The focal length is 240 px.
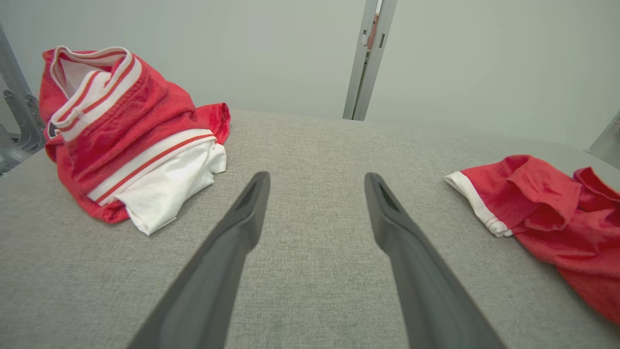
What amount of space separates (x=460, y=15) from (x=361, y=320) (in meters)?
0.79

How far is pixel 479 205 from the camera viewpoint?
0.26 meters

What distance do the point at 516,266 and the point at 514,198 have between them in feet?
0.21

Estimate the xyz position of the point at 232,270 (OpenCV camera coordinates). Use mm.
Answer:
(-22, 30, 68)

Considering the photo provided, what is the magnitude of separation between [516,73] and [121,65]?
98.7 centimetres

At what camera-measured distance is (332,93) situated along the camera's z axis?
73.2 centimetres

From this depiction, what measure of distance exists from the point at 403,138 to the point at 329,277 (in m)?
0.29

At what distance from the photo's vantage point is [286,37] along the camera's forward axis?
2.099 ft

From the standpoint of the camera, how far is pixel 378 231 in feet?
0.28

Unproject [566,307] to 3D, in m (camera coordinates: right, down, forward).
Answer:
(0.225, 0.123, 0.189)

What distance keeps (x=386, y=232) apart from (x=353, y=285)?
12.8 centimetres

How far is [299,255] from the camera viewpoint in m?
0.20

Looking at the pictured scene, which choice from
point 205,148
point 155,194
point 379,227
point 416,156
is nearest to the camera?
point 379,227

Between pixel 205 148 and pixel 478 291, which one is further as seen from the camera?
pixel 205 148

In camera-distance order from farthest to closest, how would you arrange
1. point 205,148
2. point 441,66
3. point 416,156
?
1. point 441,66
2. point 416,156
3. point 205,148

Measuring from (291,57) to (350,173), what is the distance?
1.643 ft

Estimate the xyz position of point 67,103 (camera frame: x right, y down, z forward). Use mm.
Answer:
(-210, -54, 195)

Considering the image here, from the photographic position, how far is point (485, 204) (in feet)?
0.84

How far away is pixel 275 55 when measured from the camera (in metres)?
0.66

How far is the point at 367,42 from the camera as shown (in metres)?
0.66

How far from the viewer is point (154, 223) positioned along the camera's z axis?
19.7 centimetres

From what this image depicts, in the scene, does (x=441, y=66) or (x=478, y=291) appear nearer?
(x=478, y=291)

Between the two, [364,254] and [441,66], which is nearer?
[364,254]
